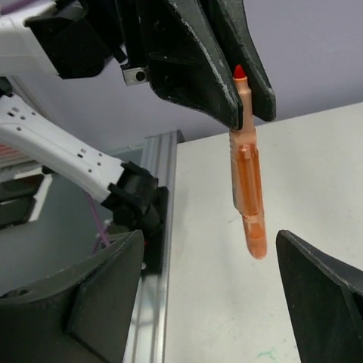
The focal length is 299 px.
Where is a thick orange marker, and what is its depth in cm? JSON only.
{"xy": [246, 182], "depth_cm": 15.1}
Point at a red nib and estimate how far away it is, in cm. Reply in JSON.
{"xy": [238, 72], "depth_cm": 13.7}
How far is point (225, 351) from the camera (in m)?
0.415
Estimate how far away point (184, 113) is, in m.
0.741
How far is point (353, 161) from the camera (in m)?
0.573
